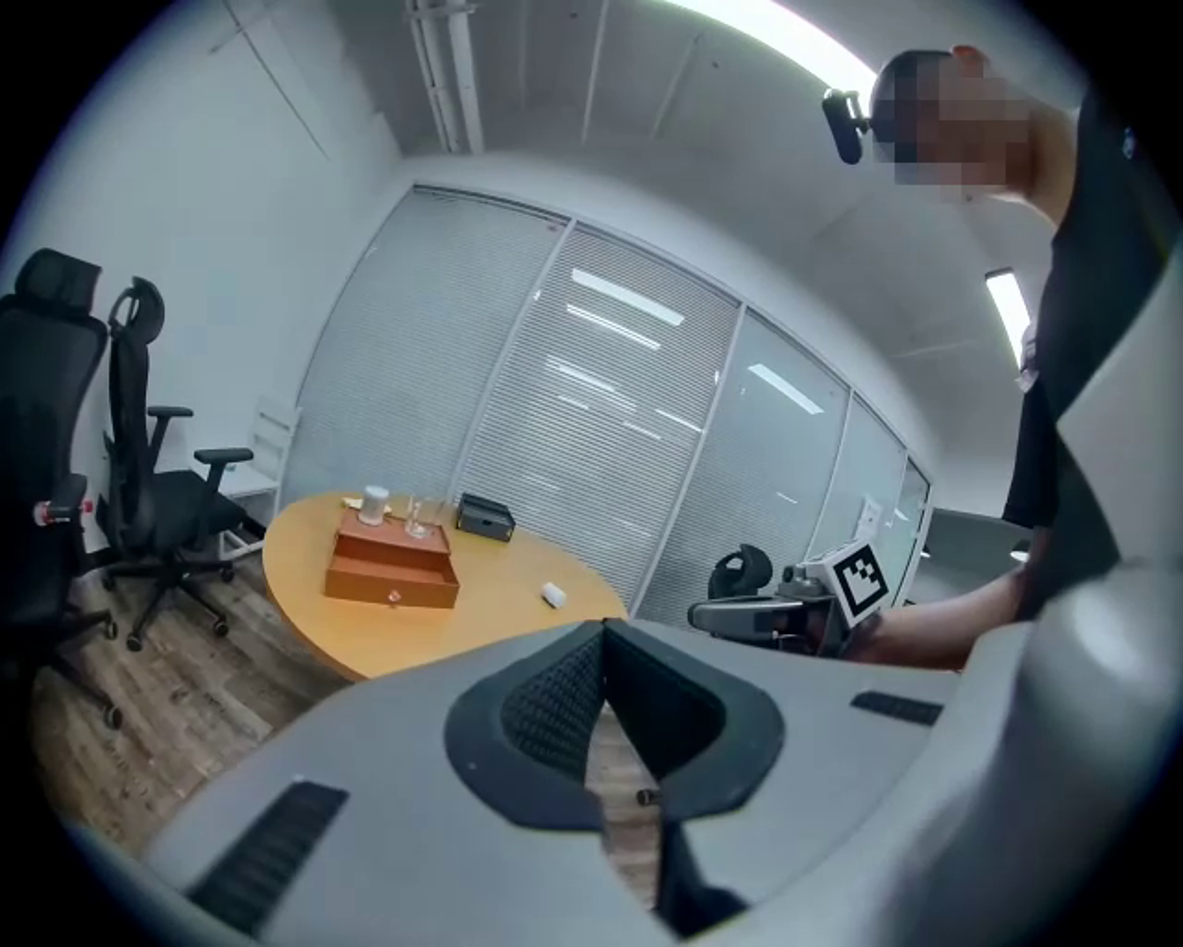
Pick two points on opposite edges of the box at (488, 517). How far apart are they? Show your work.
Real span ≈ 21.3 cm
Opposite edges: (457, 509), (514, 525)
Span in pixels = √((514 - 457)² + (525 - 509)²) = 59 px
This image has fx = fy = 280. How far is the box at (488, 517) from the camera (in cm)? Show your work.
Distance from the camera = focal length · real span / span in pixels = 280 · 21.3 / 59 = 101.1 cm
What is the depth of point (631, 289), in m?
1.336
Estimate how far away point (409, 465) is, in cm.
123.4
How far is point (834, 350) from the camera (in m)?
1.561
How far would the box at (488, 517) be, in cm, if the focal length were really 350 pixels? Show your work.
Distance from the camera = focal length · real span / span in pixels = 350 · 21.3 / 59 = 126.4 cm
